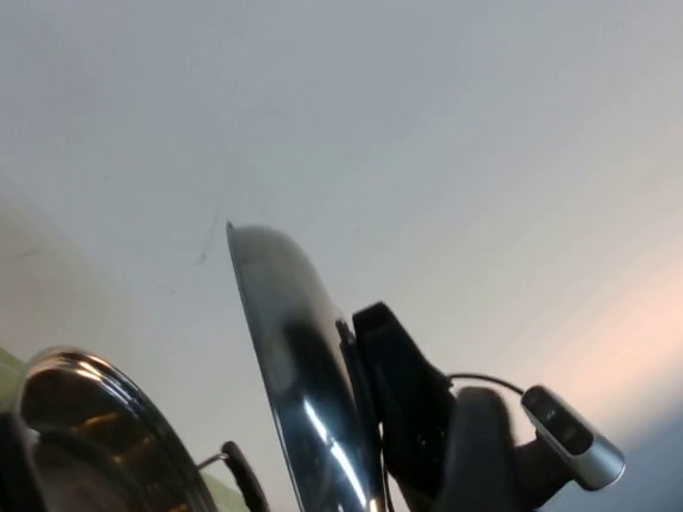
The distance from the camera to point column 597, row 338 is 0.98 metres.
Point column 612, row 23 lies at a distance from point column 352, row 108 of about 0.24 metres.
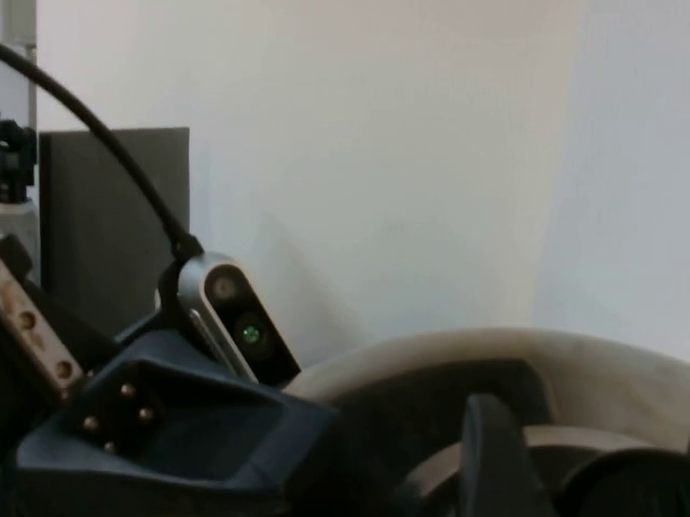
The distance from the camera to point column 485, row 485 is 0.09 metres.
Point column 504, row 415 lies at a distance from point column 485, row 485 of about 0.02 metres.
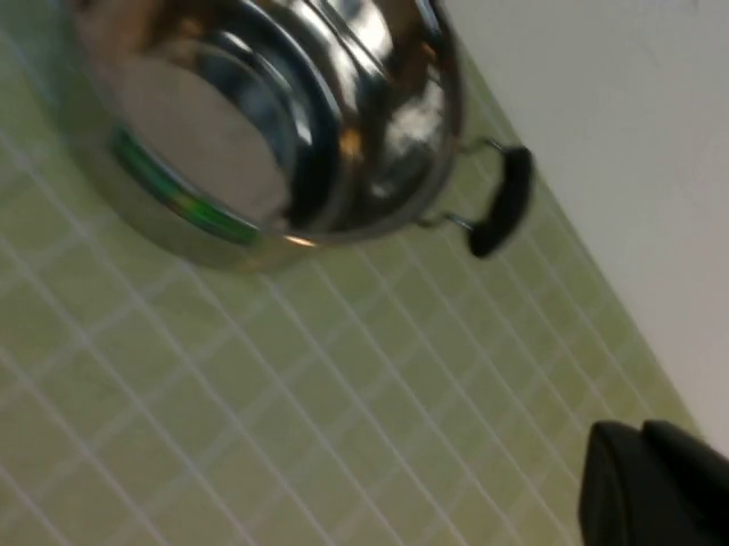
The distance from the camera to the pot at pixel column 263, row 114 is 0.50 metres.
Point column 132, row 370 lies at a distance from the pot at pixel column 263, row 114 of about 0.20 metres.
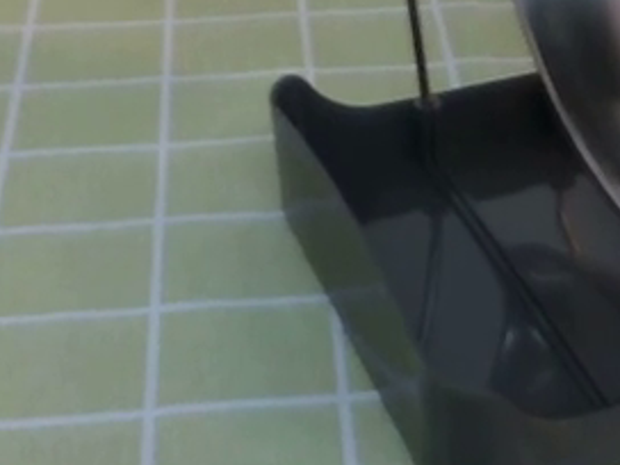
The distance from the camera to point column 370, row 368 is 0.37 metres.
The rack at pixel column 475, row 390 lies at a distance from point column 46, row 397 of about 0.12 metres.
